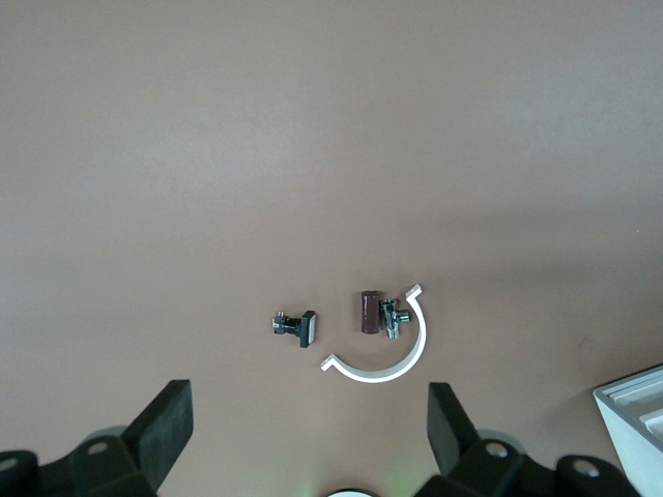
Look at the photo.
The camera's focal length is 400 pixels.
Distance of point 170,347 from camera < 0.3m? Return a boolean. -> False
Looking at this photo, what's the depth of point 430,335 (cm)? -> Around 62.9cm
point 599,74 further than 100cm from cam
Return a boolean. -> False
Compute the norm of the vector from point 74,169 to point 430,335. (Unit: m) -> Around 0.610m
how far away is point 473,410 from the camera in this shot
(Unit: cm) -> Around 64.8cm
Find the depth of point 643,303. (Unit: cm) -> Around 59.9cm
